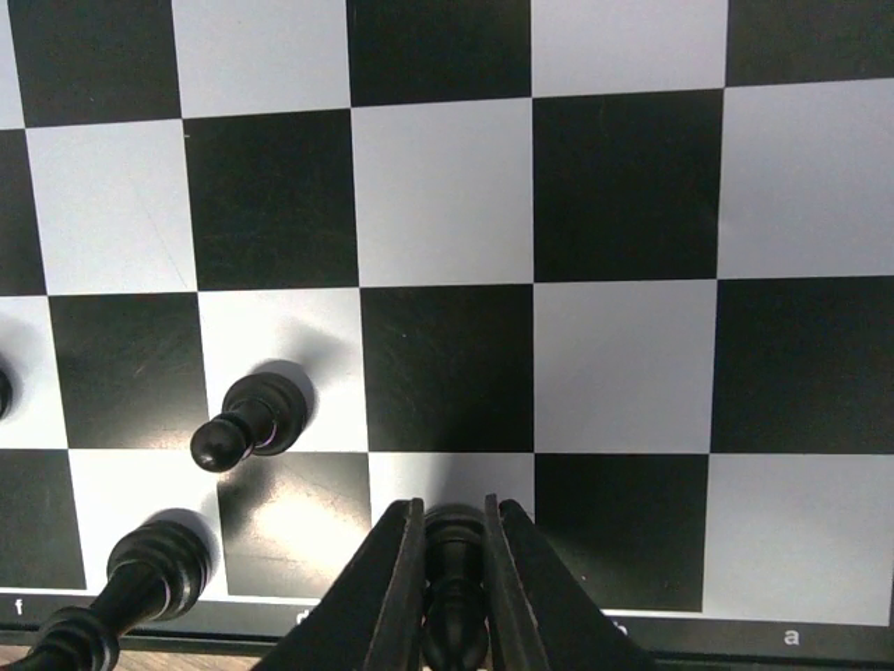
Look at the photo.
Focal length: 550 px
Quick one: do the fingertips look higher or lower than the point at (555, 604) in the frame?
In the frame, the fingertips appear higher than the point at (555, 604).
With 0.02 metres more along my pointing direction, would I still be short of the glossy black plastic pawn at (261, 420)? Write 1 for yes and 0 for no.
0
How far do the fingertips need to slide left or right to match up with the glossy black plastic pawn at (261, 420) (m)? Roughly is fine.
Approximately 0.03 metres to the left.
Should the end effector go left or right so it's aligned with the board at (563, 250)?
Right, no doubt.
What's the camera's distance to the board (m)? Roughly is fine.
Somewhere near 0.10 metres.
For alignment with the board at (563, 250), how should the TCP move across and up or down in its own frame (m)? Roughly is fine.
Go 0.02 metres to the right and 0.04 metres up.
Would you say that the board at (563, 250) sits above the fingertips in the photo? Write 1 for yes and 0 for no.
1.
